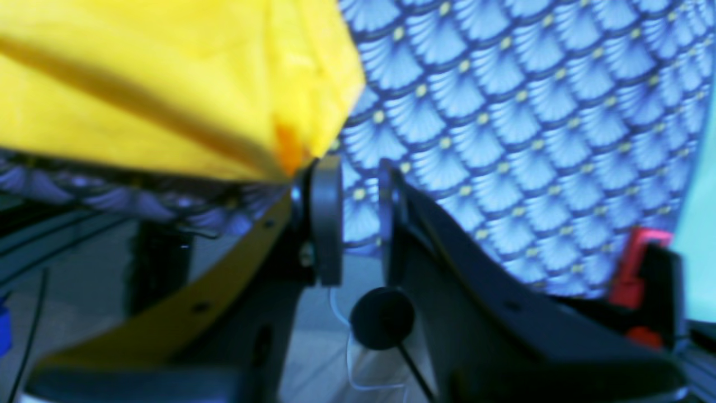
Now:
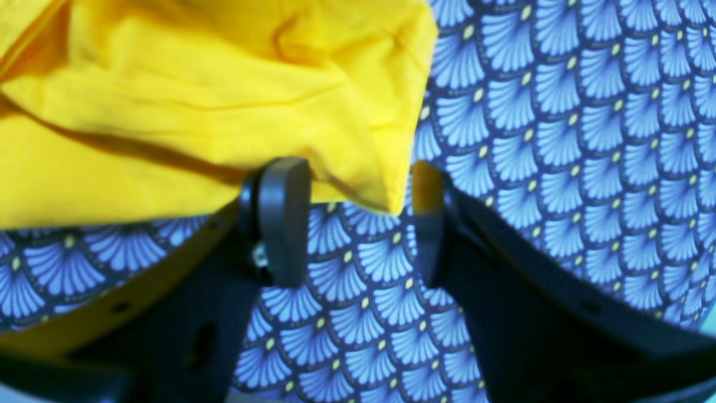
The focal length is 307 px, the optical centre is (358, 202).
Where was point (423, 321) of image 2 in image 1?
[376, 111]
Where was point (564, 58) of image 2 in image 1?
out of view
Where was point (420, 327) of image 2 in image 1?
[375, 120]
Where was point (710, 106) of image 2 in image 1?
out of view
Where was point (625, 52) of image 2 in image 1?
out of view
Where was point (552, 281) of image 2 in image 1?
on the gripper
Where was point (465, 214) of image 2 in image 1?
on the gripper
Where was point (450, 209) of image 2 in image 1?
on the gripper
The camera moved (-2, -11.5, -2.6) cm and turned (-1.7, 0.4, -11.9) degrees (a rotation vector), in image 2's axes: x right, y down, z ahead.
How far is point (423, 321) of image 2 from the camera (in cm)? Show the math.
In image 1: (376, 111)
Lens distortion: small
Without the rotation = (376, 111) rotated by (1.7, -0.4, 11.9) degrees = (393, 107)
Parallax in y = 107 - 321 = -214 px
Pixels from centre = 107 - 202 = -95 px
Depth = (focal length * move down - pixels from centre * move ahead) / parallax = (307 * (-11.5) - (-95) * (-2.6)) / (-214) = (-3530.5 - 247) / (-214) = -3777.5 / (-214) = 17.7 cm
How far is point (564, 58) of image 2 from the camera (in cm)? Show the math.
In image 1: out of view, so can't triangulate
Estimated depth: about 15.4 cm
